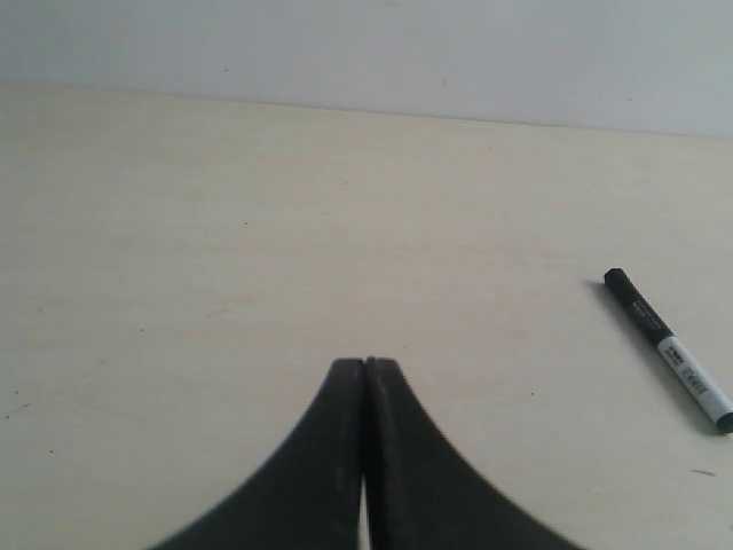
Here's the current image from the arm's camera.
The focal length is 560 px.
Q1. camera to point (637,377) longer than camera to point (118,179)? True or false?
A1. False.

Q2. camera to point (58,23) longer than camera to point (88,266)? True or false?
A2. True.

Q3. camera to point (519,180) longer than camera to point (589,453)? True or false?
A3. True.

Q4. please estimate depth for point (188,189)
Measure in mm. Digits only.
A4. 477

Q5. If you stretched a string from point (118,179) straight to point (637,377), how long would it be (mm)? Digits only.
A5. 422

